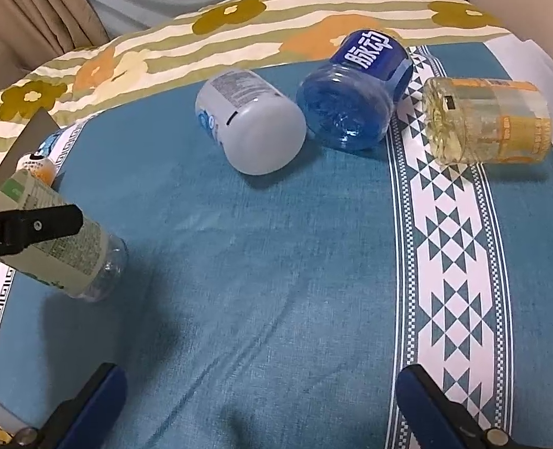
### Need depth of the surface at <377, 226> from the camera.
7.7 in.

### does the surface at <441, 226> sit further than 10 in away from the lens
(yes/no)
No.

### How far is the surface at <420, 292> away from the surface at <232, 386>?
4.7 in.

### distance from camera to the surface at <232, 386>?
6.5 in.

